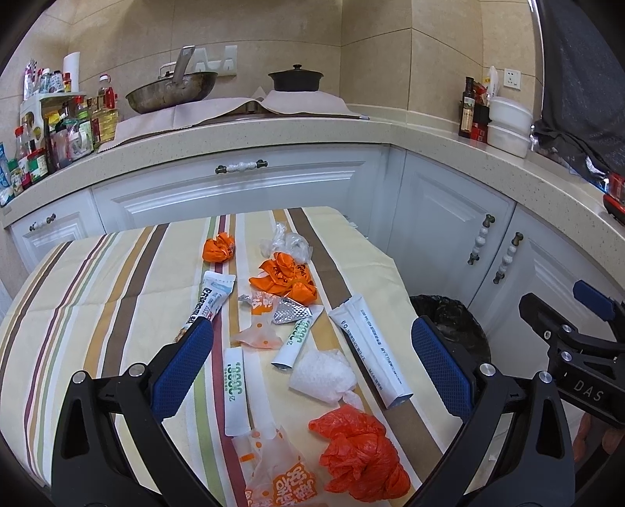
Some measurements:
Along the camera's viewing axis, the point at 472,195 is 41.7 cm out.
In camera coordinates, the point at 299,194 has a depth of 61.1 cm.
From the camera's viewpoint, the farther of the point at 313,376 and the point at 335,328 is the point at 335,328.
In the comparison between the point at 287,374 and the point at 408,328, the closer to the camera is the point at 287,374.
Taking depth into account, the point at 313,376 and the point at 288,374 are 4.1 cm apart.
